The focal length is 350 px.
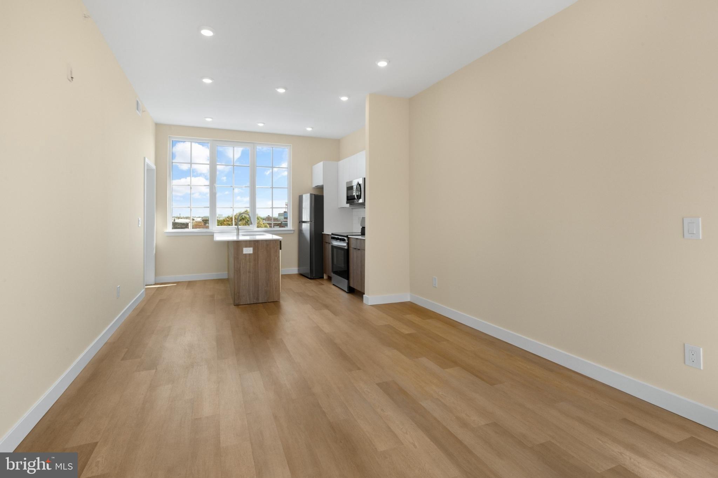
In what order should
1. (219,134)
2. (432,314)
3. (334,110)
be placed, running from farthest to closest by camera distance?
1. (219,134)
2. (334,110)
3. (432,314)

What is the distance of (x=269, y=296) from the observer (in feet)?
16.1

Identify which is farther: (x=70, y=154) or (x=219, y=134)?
(x=219, y=134)

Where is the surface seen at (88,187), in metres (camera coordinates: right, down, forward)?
(-2.16, -0.41, 2.83)

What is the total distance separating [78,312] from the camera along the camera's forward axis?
2664 millimetres

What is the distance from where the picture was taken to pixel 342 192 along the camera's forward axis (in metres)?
6.57

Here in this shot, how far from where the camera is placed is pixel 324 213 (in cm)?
665

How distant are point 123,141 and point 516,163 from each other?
4133 millimetres

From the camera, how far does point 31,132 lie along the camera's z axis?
1.96 metres

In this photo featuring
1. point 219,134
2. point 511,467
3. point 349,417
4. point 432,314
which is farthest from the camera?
point 219,134

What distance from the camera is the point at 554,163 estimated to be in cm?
283

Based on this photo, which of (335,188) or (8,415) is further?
(335,188)

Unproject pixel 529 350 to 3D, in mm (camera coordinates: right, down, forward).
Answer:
(1483, 968, 3078)

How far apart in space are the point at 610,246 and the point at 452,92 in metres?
2.40

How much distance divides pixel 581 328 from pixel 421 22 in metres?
2.75

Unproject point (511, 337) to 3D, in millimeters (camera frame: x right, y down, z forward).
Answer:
(1404, 913, 3264)

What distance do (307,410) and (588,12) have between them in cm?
335

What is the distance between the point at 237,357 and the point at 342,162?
4.38 meters

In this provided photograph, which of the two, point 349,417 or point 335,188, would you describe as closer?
point 349,417

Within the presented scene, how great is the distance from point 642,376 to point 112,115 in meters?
4.94

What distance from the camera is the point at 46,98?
2.14m

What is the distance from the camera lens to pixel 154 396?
7.46ft

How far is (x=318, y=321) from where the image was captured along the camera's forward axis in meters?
3.95
